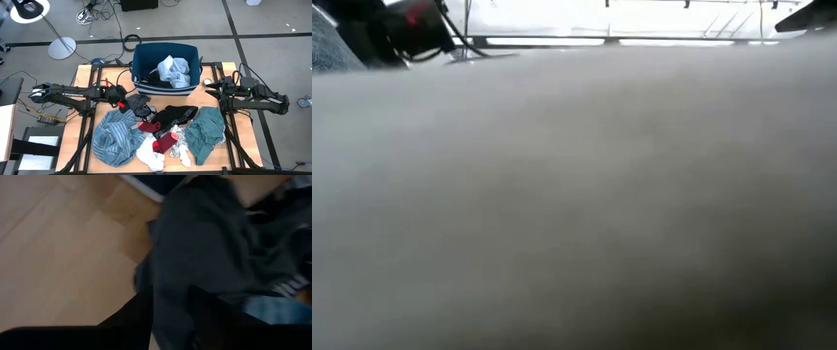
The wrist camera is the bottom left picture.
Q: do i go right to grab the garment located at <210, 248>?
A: yes
